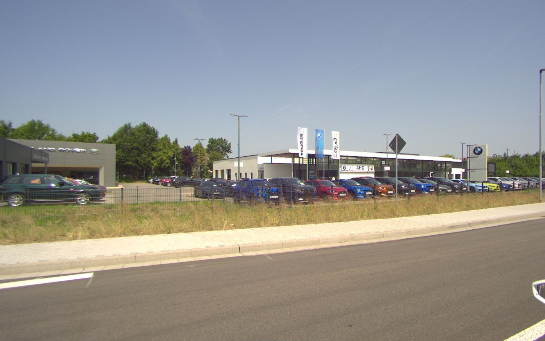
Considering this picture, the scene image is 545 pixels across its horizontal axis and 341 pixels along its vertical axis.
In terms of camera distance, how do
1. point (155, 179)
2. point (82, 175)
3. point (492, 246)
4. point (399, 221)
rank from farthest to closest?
point (155, 179) > point (82, 175) > point (399, 221) > point (492, 246)

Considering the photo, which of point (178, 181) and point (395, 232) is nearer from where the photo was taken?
point (395, 232)

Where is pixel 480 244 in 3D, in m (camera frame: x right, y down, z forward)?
(4.84, 1.62, 6.56)

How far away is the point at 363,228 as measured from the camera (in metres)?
7.99

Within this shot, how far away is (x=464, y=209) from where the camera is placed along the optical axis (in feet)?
39.4

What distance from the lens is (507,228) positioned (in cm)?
858

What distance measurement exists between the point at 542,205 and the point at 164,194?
28.2m

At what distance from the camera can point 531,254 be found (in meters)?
5.68

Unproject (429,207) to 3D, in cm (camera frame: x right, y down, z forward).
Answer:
(648, 142, 1173)

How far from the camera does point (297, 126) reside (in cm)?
3497

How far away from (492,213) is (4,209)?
21.8 m

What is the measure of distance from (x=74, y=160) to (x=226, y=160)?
38322mm

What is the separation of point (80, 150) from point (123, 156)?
38.2 m

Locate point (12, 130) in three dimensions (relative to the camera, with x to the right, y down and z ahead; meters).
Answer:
(-61.85, -9.47, 66.07)

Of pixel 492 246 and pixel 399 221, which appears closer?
pixel 492 246

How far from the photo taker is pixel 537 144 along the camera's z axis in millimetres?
16864

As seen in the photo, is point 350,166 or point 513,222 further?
point 350,166

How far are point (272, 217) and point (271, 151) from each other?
43279 mm

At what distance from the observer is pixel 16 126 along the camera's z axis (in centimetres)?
6808

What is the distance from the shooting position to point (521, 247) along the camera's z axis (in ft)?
20.6

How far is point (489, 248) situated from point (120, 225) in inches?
342

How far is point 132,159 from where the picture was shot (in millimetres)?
78984

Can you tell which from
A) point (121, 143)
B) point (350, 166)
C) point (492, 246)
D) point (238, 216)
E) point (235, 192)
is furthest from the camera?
point (121, 143)
